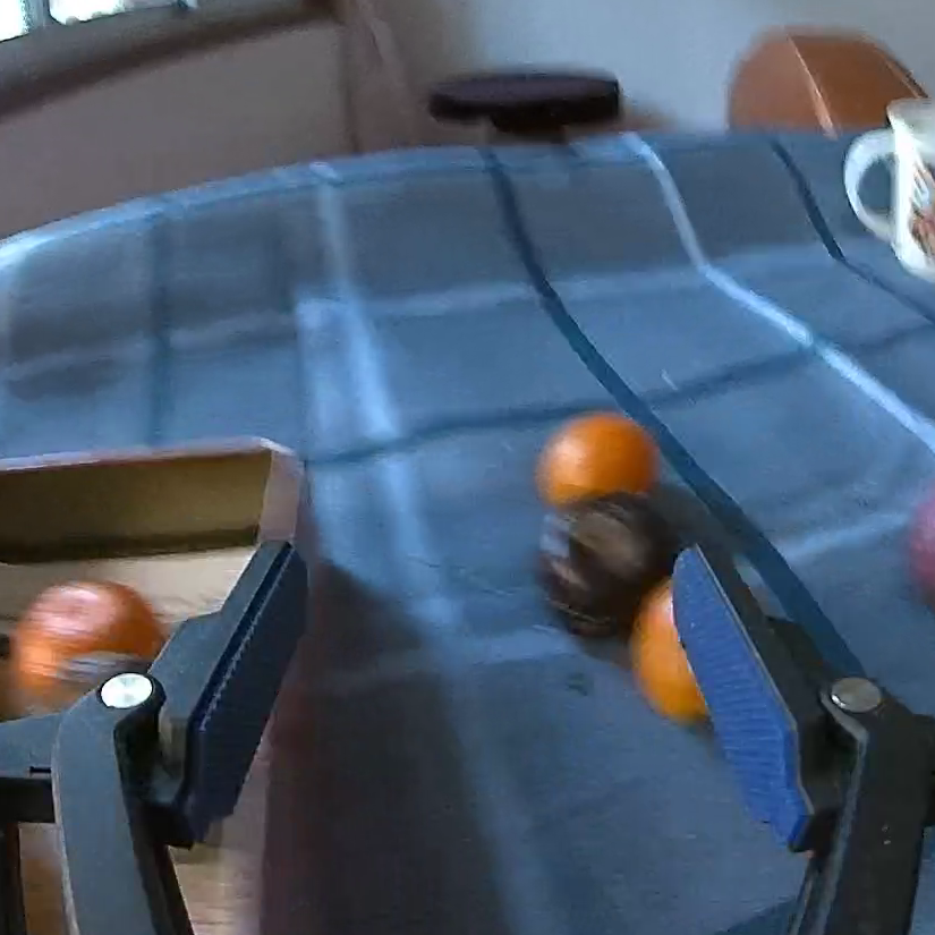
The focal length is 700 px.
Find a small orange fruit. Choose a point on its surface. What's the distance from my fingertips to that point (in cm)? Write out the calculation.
Where the fingertips would meet: at (483, 553), depth ≈ 13.1 cm
Small orange fruit: at (601, 451), depth ≈ 22.3 cm
Forward = object depth - fingertip depth = 22.3 - 13.1 = 9.2 cm
Right of the fingertips ≈ 3.8 cm
Down from the fingertips ≈ -0.9 cm
Distance = √(forward² + right² + down²) = √(9.2² + 3.8² + (-0.9)²) = 10.0 cm
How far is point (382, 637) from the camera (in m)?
0.195
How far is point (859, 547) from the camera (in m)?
0.207
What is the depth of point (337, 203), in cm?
39.0
